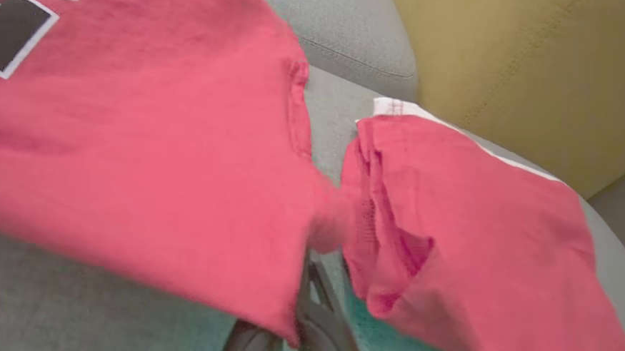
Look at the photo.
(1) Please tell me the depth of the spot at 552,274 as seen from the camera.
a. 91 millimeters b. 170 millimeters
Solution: b
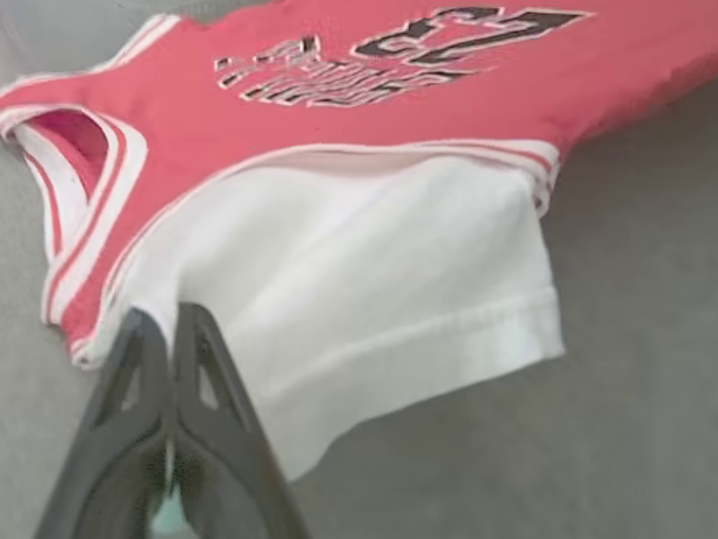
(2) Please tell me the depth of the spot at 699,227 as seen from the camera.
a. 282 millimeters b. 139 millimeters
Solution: a
